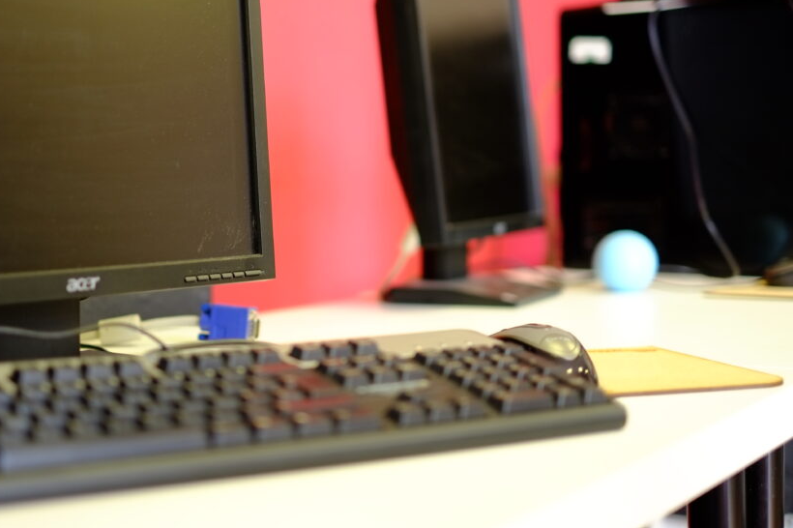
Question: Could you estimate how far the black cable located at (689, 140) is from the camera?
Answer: It's about 1816 millimetres away.

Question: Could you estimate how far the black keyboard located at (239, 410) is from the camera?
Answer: It's about 957 millimetres away.

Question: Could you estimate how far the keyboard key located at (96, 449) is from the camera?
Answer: It's about 908 millimetres away.

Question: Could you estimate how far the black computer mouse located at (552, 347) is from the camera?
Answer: It's about 1103 millimetres away.

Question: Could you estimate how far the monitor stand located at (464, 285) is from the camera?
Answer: It's about 1597 millimetres away.

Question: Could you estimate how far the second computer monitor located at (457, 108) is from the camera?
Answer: It's about 1619 millimetres away.

